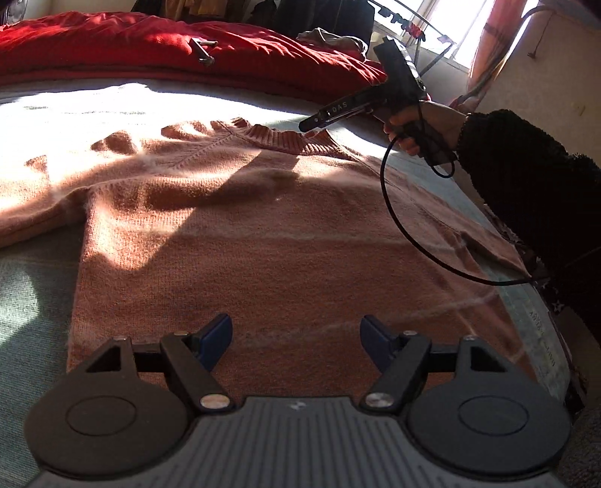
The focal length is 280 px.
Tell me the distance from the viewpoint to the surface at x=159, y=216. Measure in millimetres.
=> ~196 mm.
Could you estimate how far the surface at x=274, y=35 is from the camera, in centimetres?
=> ~65.3 cm.
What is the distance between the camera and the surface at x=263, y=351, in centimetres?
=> ~16.1 cm.
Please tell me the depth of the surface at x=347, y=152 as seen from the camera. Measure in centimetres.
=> ~42.2 cm.
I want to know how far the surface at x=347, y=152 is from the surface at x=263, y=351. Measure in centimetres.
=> ~35.6 cm.
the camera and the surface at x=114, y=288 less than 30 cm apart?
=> Yes.
